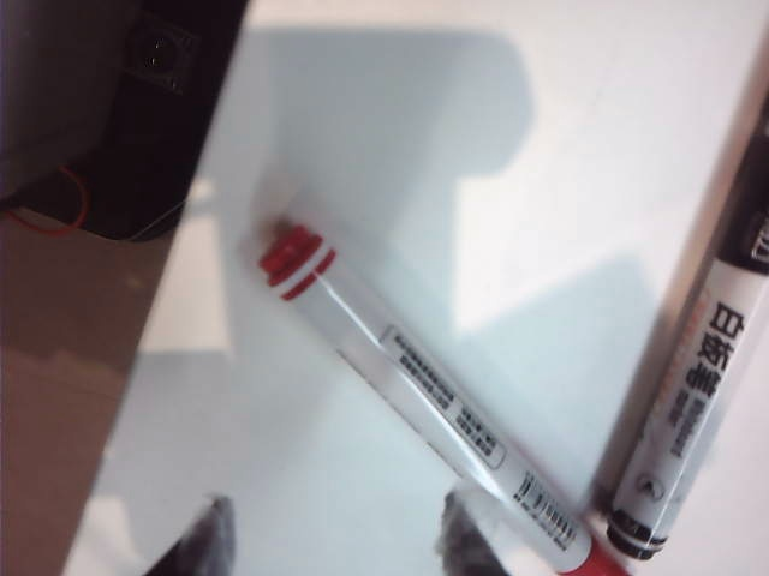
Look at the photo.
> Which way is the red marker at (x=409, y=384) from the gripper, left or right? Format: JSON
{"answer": "right"}
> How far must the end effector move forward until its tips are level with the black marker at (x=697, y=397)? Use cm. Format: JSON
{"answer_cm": 3.9}
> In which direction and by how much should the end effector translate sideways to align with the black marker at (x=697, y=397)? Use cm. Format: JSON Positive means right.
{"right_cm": 8.3}
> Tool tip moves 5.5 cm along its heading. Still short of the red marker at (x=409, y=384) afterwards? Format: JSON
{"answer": false}
